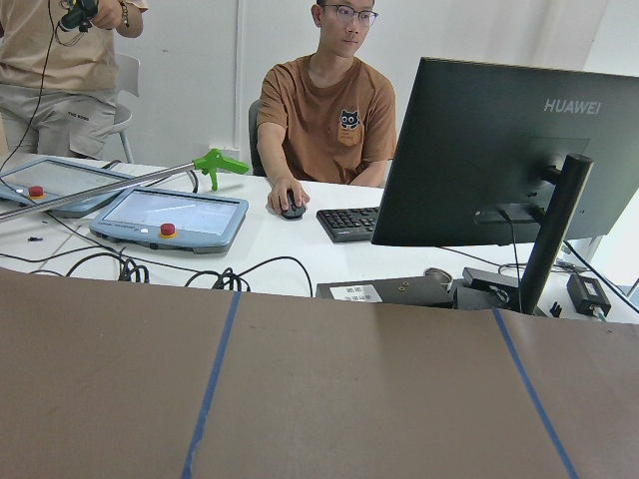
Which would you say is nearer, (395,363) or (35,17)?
(395,363)

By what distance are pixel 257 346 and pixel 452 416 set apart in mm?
256

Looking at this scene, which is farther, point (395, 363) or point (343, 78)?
point (343, 78)

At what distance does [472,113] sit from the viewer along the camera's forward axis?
68.0cm

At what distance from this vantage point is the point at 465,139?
70.3 cm

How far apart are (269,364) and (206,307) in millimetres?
141

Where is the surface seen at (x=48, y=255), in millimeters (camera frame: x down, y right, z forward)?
(35, -530, 898)

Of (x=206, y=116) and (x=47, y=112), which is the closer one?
(x=47, y=112)

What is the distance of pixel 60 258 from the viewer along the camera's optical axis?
0.893 m

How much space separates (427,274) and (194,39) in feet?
6.351

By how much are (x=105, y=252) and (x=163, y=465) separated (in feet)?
1.705

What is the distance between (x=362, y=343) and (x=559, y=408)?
10.04 inches

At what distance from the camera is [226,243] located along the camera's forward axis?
3.134 feet

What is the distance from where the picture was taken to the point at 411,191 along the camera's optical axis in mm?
742

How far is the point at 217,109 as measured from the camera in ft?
8.029

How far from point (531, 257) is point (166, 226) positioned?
698 mm

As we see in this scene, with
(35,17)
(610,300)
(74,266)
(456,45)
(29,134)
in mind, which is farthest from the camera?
(456,45)

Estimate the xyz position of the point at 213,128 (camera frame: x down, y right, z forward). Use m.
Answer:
(-0.594, -0.582, 2.497)

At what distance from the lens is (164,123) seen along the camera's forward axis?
247.5cm

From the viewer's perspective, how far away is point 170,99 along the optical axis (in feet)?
7.937

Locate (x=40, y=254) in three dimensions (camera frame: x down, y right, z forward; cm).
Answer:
(3.3, -54.7, 89.9)

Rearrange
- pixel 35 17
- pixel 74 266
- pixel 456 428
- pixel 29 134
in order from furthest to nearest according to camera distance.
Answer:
1. pixel 29 134
2. pixel 35 17
3. pixel 74 266
4. pixel 456 428

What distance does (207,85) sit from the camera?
238.7 cm
